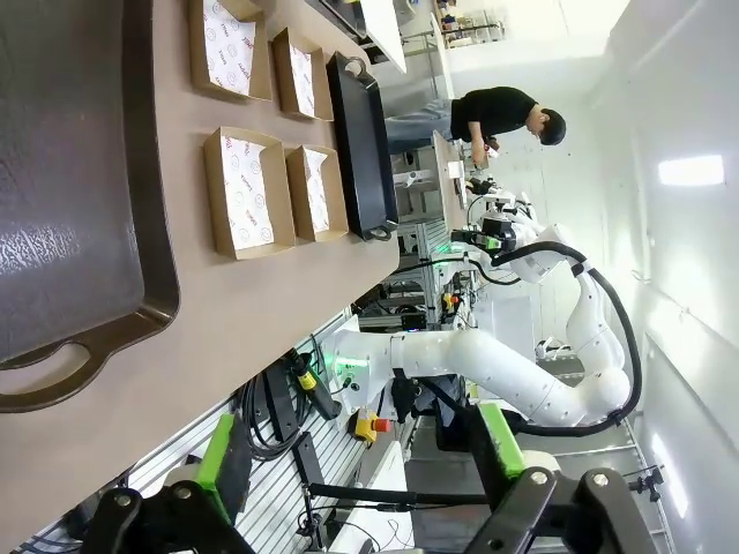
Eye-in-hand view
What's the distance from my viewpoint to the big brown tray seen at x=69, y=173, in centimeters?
25.5 cm from the camera.
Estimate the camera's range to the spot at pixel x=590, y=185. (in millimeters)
Roughly 4386 mm from the viewpoint.
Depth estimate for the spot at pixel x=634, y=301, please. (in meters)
Roughly 3.849 m from the viewpoint.
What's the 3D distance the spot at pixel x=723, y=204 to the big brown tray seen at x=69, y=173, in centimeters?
About 298.7 cm apart.
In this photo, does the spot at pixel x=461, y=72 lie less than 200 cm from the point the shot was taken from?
no
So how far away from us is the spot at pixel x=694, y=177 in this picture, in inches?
It's about 88.8 in away.
